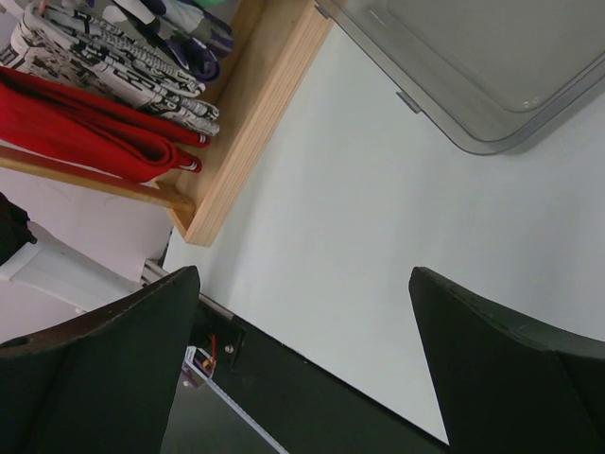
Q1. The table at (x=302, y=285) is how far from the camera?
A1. 539 millimetres.

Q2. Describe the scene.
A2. A gripper with two dark fingers is held over a white tabletop. A wooden box of folded fabrics, including red and black-and-white patterned ones, is at the upper left, and a grey plastic bin is at the upper right. Beyond the table's edge are a dark floor area and some blurry equipment.

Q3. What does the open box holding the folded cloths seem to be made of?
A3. It seems to be made of light-coloured wood.

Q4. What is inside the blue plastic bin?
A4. The plastic bin is grey rather than blue, and the part in view looks empty.

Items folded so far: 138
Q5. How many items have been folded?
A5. 138 items

